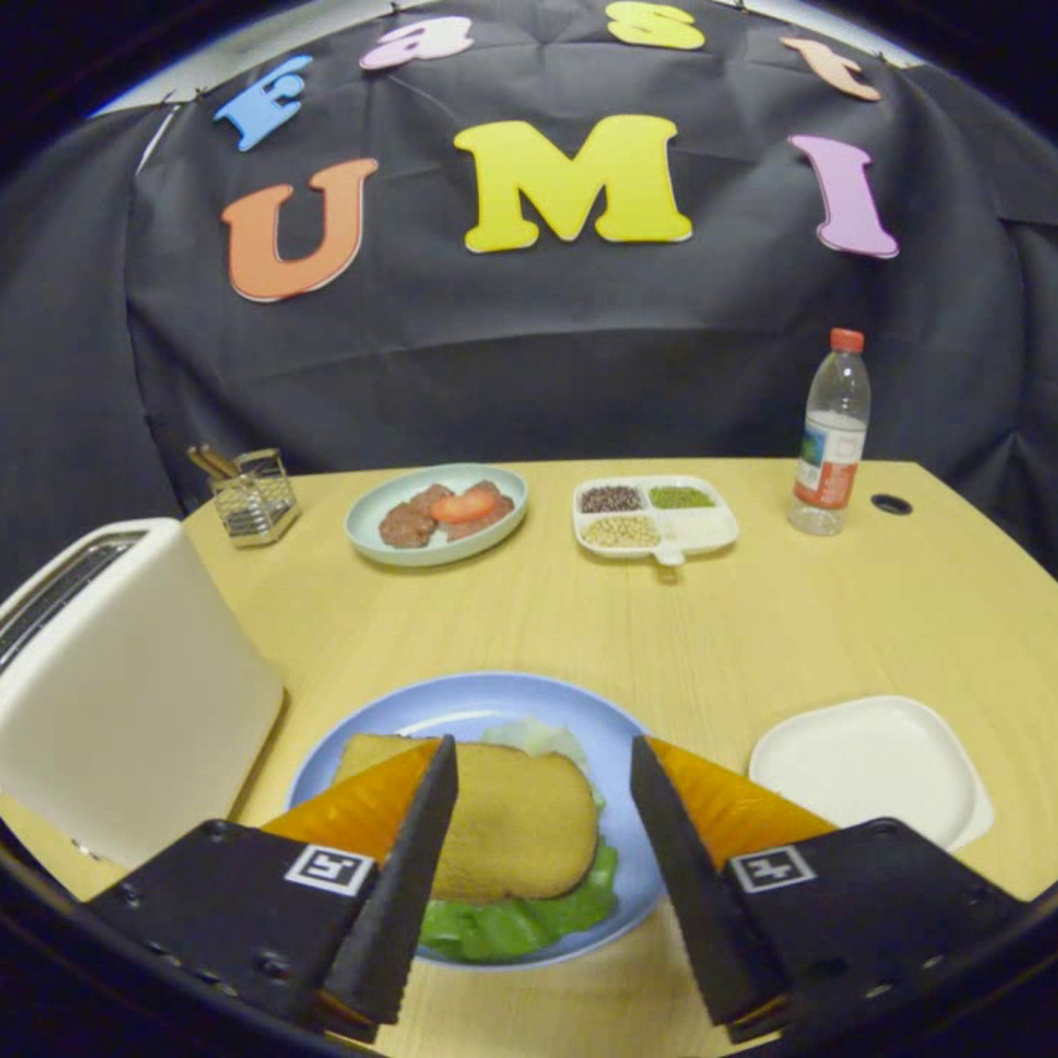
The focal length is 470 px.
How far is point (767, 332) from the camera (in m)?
0.637
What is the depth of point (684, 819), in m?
0.087
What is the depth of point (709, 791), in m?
0.098
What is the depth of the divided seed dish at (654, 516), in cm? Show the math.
True size ≈ 16.6 cm
Edge pixels: (572, 520), (736, 520)
Size in the image = 736 − 572 = 164 px
Depth = focal length × true size ÷ size in the image = 470 × 16.6 ÷ 164 = 47.6 cm
